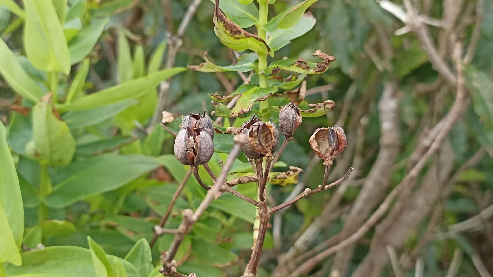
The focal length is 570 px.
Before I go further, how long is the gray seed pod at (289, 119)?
0.012 m
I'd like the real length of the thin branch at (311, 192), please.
0.029 m
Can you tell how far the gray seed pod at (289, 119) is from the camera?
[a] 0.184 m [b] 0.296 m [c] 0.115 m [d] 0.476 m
[a] 0.184 m
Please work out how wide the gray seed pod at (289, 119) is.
0.007 m
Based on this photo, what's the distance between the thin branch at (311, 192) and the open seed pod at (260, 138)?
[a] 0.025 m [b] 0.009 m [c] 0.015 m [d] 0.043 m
[a] 0.025 m
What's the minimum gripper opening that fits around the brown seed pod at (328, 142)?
0.012 m
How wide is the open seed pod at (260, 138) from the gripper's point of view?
0.012 m
